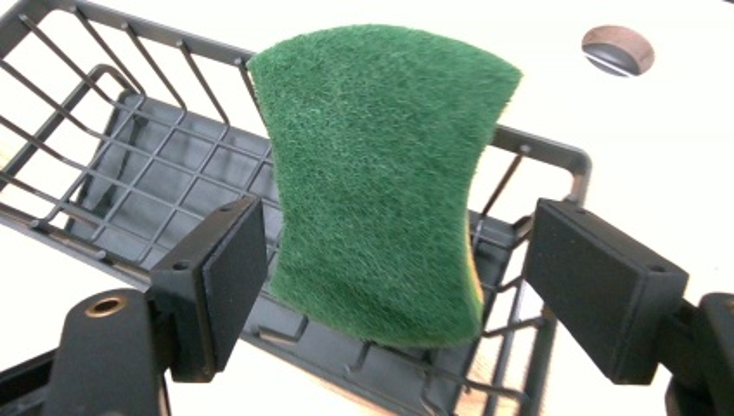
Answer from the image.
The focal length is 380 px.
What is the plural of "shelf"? Shelves
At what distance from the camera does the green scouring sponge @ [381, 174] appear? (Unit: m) 0.109
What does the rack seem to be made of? It seems to be made of dark coated metal wire.
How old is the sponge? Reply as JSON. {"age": null, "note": "can't tell from the photo"}
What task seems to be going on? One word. Grasping
